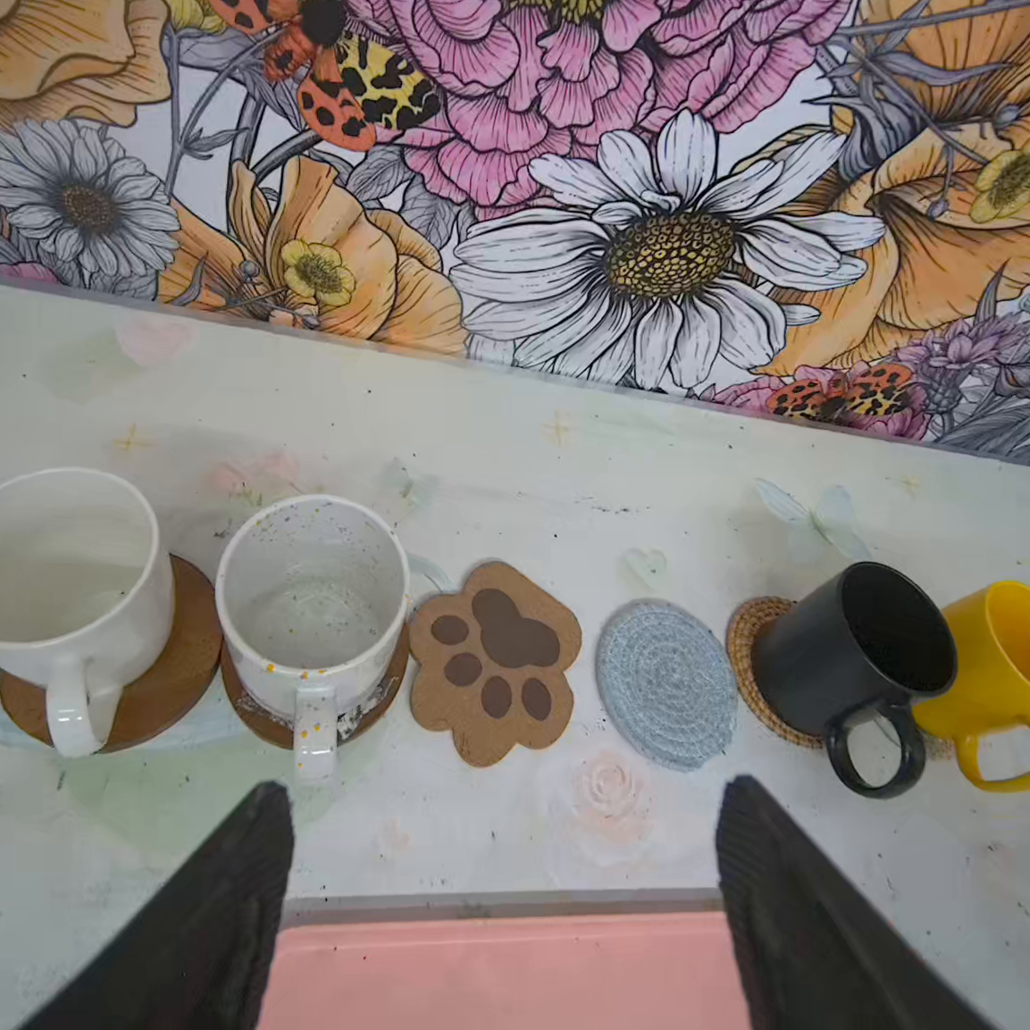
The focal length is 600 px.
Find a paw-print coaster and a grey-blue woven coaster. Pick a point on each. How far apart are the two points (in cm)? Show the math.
Paw-print coaster: pixel (497, 640), depth ≈ 40.4 cm
Grey-blue woven coaster: pixel (664, 670), depth ≈ 42.3 cm
Difference across the image ≈ 12.0 cm
Depth difference = 42.3 - 40.4 = 1.9 cm
Total distance = sqrt(difference across the image^2 + depth difference^2) = sqrt(12.0^2 + 1.9^2) = 12.1 cm
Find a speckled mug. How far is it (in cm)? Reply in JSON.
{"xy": [312, 585], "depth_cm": 37.4}
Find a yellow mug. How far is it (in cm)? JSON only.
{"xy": [1003, 697], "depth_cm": 38.7}
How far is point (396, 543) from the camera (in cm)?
31.2
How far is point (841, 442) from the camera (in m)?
0.624
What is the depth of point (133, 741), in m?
0.321
